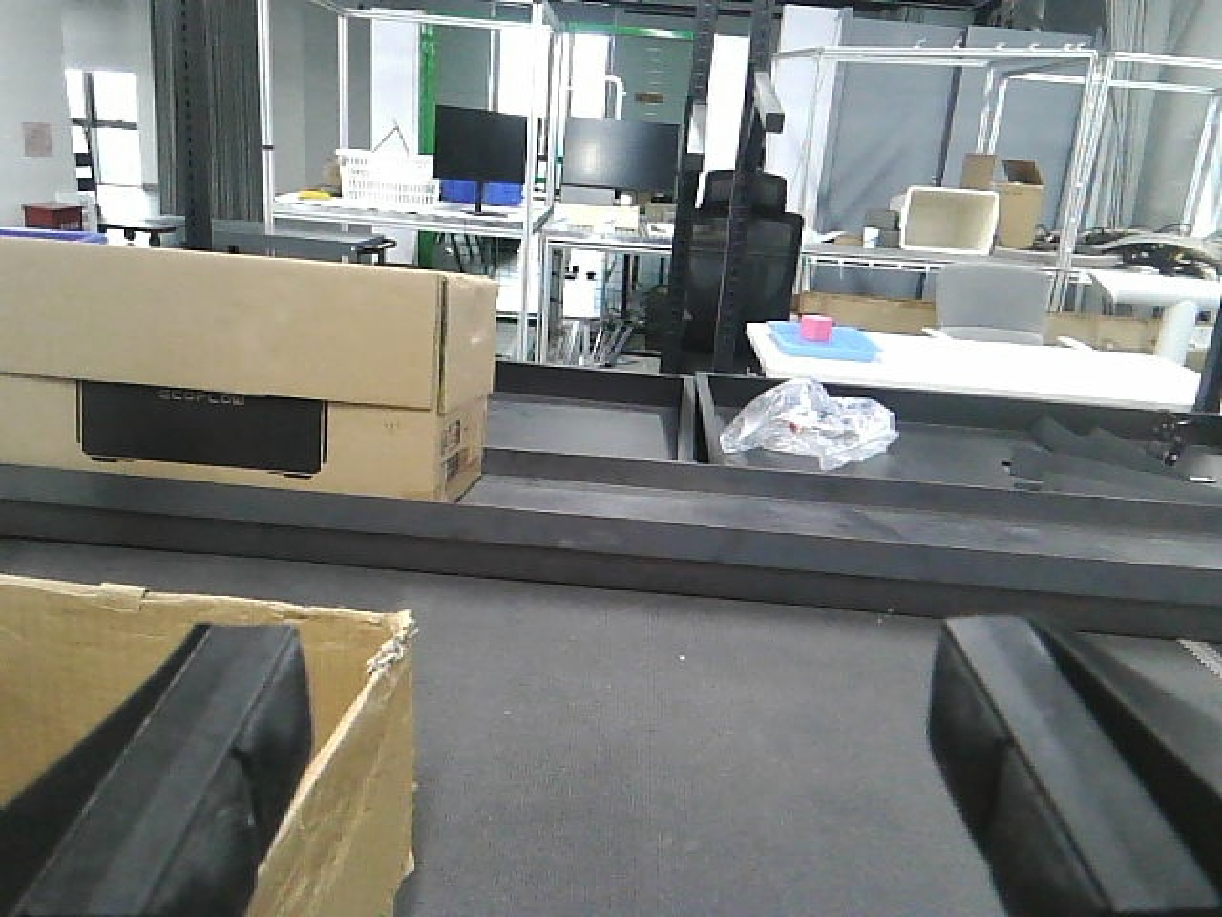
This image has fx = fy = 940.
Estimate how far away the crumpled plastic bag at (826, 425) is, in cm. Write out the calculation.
Actual span ≈ 28.1 cm
Edge pixels: (740, 411), (896, 438)
Span in the image = sqrt((896 - 740)^2 + (438 - 411)^2) = 158 px
Distance = focal length * actual span / span in the image = 940 * 28.1 / 158 = 167.2 cm
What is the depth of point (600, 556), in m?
0.938
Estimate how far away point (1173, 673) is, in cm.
85.8
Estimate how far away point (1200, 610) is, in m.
0.918
